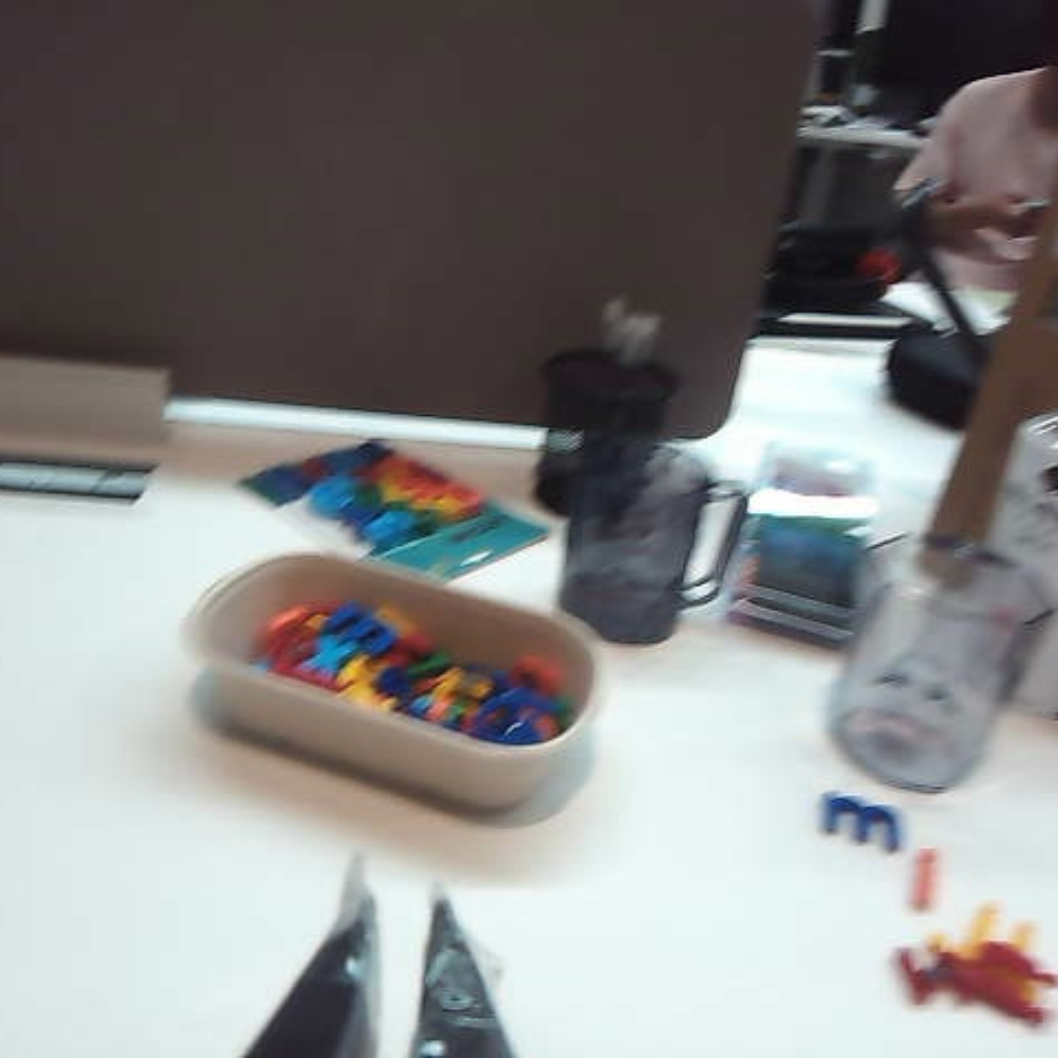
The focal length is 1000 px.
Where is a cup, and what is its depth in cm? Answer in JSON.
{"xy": [951, 622], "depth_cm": 43.4}
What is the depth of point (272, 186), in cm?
66.9
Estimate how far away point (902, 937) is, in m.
0.40
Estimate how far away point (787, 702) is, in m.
0.53
